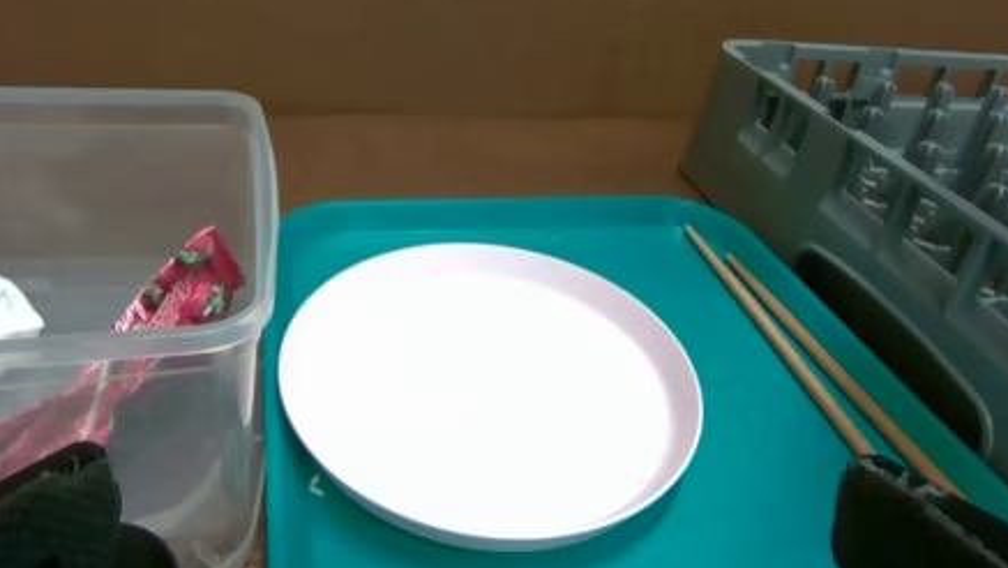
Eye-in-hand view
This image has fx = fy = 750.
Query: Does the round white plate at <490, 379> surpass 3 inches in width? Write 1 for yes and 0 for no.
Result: 1
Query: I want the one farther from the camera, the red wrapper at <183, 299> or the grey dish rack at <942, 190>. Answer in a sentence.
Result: It would be the grey dish rack.
